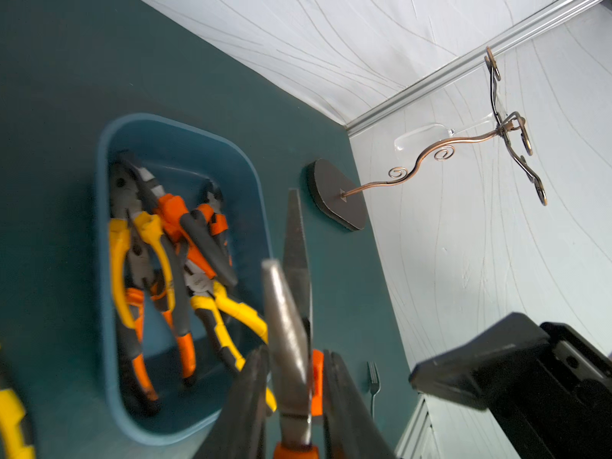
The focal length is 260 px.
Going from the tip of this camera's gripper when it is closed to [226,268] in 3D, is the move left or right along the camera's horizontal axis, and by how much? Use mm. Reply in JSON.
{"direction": "left", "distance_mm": 77}

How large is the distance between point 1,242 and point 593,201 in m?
0.843

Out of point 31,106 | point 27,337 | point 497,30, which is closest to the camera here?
point 27,337

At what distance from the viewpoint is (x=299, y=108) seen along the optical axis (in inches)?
22.53

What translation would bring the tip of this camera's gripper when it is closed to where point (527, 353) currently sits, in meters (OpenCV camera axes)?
(0.136, 0.022, 0.065)

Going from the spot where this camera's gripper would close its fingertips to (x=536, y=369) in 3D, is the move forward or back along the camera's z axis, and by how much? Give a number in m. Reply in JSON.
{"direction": "forward", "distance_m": 0.067}

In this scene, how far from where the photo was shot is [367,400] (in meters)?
0.500

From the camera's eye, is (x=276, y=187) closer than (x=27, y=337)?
No

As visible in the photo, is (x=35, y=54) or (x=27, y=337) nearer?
(x=27, y=337)

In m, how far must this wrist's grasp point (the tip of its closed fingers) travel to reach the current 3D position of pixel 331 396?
0.025

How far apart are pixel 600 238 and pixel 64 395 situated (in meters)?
0.812

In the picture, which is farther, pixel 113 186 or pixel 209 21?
pixel 209 21

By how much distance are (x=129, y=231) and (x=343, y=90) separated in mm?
560

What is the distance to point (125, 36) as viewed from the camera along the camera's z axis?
285 mm

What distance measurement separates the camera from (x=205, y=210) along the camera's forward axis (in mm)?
288

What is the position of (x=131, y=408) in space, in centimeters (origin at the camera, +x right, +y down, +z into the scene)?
(-13.6, 13.0, 19.8)

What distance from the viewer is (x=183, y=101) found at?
0.327m

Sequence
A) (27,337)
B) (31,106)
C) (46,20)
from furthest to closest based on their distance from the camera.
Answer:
1. (46,20)
2. (31,106)
3. (27,337)

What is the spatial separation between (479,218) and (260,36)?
597 millimetres

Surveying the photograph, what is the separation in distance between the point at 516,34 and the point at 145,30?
710 millimetres

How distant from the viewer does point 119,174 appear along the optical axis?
0.233 m

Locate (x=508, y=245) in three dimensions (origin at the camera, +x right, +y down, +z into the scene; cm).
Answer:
(45.2, 3.3, 59.6)

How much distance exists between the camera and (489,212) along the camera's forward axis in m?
0.615

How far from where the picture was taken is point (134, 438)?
16.1 centimetres

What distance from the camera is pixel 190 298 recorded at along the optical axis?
9.74 inches

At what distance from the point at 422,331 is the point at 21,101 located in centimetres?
82.6

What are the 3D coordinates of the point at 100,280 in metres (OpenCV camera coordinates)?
(-0.137, 0.032, 0.166)
